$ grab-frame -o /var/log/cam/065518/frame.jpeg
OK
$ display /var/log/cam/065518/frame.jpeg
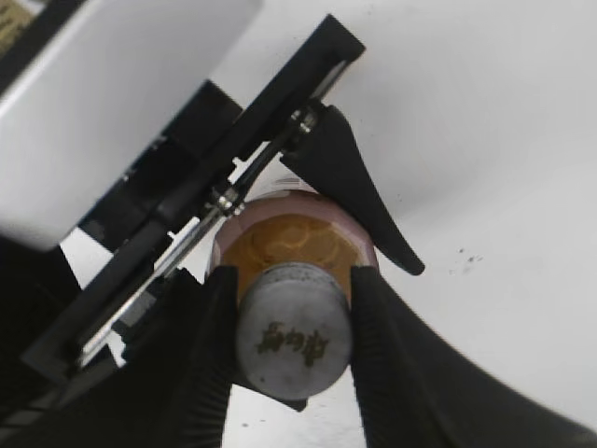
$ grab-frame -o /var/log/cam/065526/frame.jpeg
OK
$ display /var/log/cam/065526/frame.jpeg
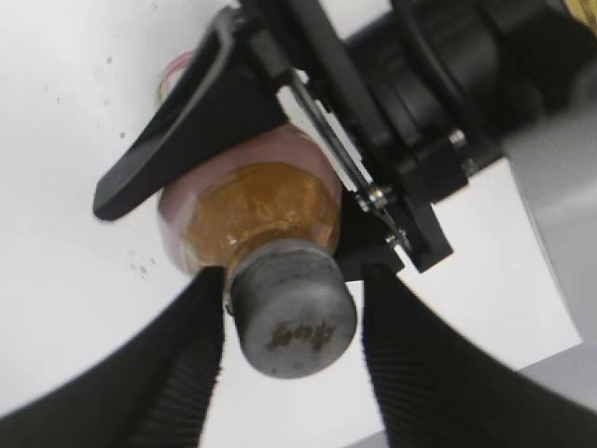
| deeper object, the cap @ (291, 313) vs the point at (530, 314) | point at (530, 314) |
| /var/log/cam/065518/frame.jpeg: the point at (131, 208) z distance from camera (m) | 0.14 |
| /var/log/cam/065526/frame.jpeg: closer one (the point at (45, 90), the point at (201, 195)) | point at (201, 195) |
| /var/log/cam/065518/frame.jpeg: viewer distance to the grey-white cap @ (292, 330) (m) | 0.11 |
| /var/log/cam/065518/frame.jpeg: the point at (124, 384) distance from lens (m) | 0.07 |
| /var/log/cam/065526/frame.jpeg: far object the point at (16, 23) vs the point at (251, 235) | point at (16, 23) |
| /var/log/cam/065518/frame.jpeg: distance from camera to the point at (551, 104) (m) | 0.32 |
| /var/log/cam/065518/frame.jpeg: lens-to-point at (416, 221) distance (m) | 0.33 |
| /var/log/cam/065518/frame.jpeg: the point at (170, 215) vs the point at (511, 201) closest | point at (170, 215) |
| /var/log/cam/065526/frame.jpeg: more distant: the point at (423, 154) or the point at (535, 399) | point at (423, 154) |
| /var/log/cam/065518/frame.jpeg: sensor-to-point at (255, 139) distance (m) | 0.15 |
